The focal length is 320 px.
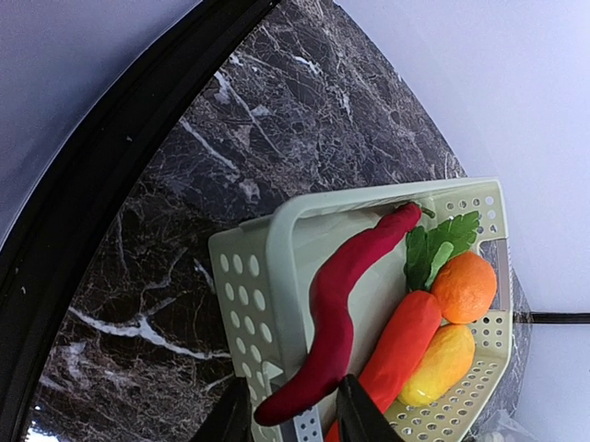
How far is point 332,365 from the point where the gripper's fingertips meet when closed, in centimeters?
1.5

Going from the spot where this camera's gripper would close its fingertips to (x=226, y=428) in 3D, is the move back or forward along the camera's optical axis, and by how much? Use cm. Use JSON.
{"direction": "back", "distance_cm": 2.9}

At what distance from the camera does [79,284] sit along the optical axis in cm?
13.0

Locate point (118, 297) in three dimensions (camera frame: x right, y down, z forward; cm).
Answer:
(-8.5, 3.8, 14.0)

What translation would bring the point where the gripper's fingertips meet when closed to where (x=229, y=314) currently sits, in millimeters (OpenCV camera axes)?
(-33, -6, 67)

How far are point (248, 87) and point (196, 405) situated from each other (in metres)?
0.20

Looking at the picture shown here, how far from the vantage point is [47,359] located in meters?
0.11

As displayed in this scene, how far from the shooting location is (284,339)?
9.9 cm

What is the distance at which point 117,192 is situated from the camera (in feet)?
0.48

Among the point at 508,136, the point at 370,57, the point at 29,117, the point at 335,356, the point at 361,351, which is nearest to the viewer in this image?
the point at 335,356

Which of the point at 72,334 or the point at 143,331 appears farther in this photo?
the point at 143,331

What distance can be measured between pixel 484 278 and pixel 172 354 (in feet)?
0.86

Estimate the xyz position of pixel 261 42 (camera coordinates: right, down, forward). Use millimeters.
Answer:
(-19, -134, 210)

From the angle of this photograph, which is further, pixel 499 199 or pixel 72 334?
pixel 499 199

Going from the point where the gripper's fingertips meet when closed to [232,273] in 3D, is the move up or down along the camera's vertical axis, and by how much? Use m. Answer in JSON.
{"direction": "up", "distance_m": 0.030}

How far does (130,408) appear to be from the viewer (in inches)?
5.26

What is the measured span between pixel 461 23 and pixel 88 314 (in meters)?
0.42

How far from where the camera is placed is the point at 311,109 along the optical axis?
0.763ft

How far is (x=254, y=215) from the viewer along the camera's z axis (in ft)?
0.64

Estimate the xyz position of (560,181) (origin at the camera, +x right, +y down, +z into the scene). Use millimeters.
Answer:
(445, -66, 377)

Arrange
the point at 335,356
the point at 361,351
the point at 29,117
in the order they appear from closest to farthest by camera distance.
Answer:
the point at 335,356 < the point at 29,117 < the point at 361,351

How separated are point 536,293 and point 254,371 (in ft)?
3.04

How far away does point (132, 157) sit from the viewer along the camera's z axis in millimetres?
154

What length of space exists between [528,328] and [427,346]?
77.9 centimetres

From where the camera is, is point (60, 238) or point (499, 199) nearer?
point (60, 238)

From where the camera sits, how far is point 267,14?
21.8 cm

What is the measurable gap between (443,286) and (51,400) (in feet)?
0.99
